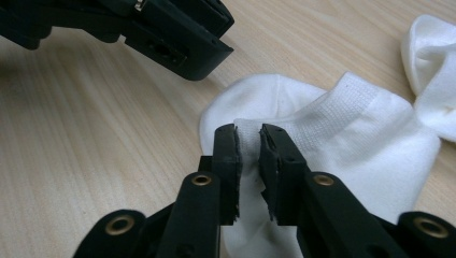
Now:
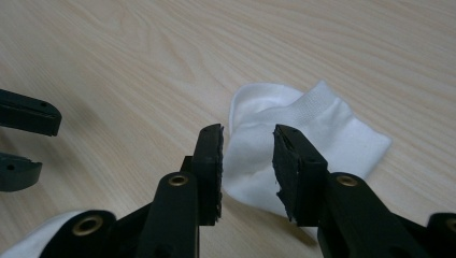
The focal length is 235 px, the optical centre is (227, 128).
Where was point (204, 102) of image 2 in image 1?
[353, 36]
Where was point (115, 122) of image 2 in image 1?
[246, 41]
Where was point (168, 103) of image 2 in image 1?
[308, 31]
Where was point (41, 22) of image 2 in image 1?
out of view
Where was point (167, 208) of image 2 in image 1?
on the gripper
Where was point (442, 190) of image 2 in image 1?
out of view
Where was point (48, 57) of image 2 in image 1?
out of view
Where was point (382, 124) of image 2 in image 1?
out of view
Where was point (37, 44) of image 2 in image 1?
out of view
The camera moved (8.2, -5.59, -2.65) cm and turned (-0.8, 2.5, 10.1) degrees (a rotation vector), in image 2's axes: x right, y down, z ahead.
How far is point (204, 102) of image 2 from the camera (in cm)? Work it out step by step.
In image 1: (353, 36)
Lens distortion: small
Without the rotation = (353, 36) rotated by (0.8, -2.5, -10.1) degrees = (323, 15)
Shift in x = 323 − 204 = 119 px
Pixels from centre = 323 − 227 = 96 px
Depth = (focal length × move right − pixels from centre × move ahead) / shift = (235 × 8.2 − 96 × (-2.65)) / 119 = (1927 − (-254.4)) / 119 = 2181.4 / 119 = 18.3 cm
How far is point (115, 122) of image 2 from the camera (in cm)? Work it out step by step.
In image 1: (246, 41)
Lens distortion: small
Without the rotation = (246, 41) rotated by (0.8, -2.5, -10.1) degrees = (220, 36)
Shift in x = 220 − 115 = 105 px
Pixels from centre = 220 − 227 = -7 px
Depth = (focal length × move right − pixels from centre × move ahead) / shift = (235 × 8.2 − (-7) × (-2.65)) / 105 = (1927 − 18.55) / 105 = 1908.45 / 105 = 18.2 cm
